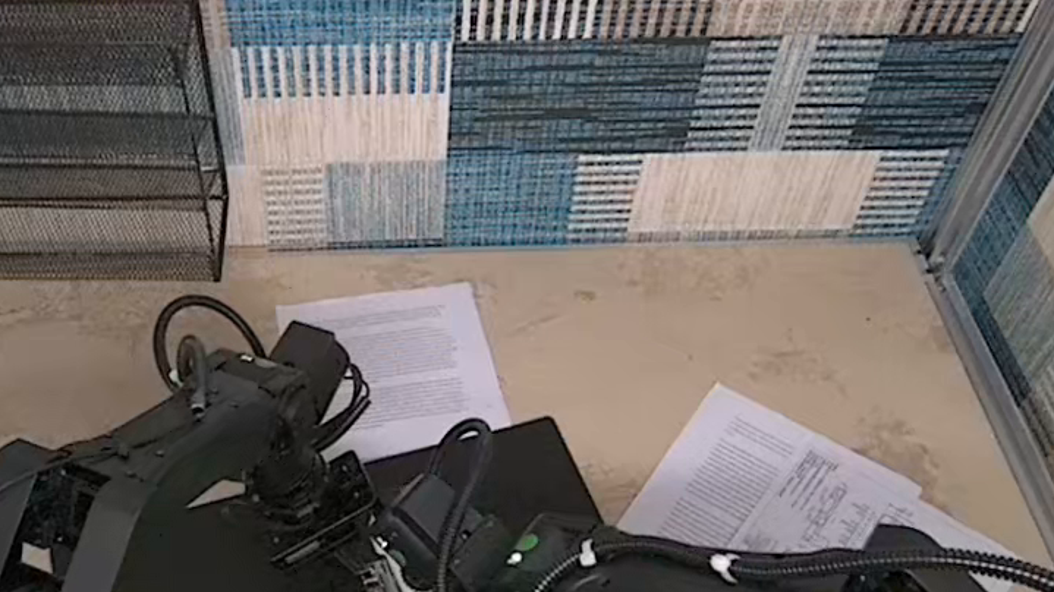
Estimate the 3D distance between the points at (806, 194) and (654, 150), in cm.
19.0
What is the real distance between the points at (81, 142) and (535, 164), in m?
0.479
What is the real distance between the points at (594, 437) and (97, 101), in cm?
59.6
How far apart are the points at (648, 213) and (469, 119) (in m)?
0.248
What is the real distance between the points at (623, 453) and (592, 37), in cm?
40.2
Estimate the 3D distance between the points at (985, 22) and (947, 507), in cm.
46.4
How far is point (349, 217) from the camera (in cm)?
124.2
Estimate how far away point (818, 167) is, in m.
1.200
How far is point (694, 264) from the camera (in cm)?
122.0
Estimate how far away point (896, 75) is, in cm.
111.4
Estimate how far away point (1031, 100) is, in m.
1.098
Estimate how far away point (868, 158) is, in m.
1.192
